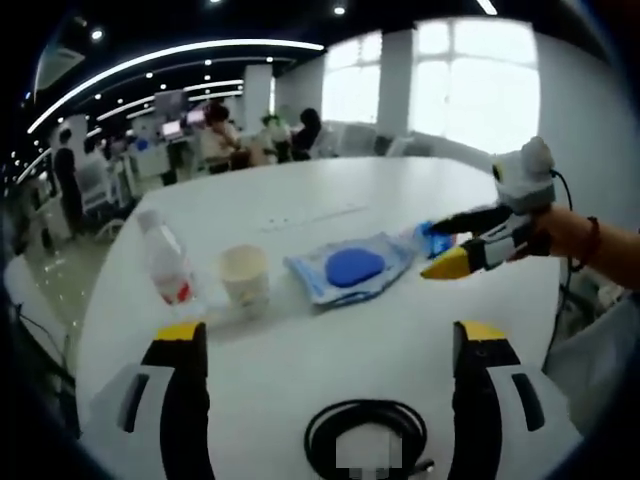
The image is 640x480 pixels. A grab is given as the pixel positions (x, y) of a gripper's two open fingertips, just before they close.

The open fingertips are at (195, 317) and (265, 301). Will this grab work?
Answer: No

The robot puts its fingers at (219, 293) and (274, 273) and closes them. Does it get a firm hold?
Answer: Yes

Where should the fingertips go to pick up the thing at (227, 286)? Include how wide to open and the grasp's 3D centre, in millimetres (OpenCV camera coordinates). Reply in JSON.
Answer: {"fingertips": [[213, 288], [276, 271]], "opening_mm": 89, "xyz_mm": [-109, 60, 258]}

